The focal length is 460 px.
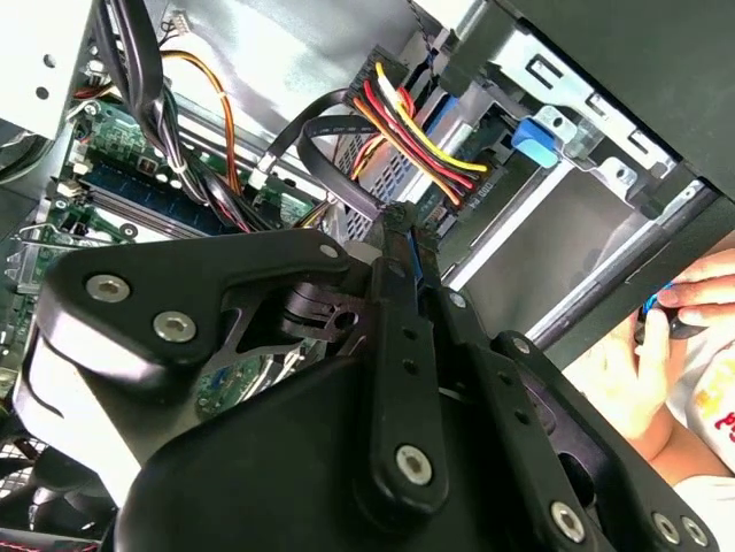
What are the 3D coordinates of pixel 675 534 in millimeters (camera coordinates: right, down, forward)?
(53, 44, 77)

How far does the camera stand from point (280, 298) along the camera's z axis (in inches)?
4.20

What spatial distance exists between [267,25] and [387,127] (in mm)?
154

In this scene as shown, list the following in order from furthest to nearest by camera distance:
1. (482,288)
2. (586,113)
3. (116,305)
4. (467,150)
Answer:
(482,288), (467,150), (586,113), (116,305)

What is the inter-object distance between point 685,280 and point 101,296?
428mm

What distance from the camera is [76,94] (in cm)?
23.9

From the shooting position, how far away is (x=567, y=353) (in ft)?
0.66

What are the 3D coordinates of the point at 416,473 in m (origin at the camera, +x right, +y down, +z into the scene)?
(0.007, 0.027, 0.063)

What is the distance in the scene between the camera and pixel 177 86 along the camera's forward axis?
0.916ft

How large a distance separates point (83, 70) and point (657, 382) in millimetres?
481

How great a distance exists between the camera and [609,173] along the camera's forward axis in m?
0.17

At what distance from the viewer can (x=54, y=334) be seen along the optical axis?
66mm

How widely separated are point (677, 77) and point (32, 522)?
0.41 m

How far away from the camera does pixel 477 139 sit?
0.550 feet

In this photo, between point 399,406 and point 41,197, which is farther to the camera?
point 41,197

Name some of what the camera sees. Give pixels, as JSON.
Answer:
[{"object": "flat black wire", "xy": [323, 170]}]

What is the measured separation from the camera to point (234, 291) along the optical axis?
0.09m

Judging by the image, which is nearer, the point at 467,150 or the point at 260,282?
the point at 260,282
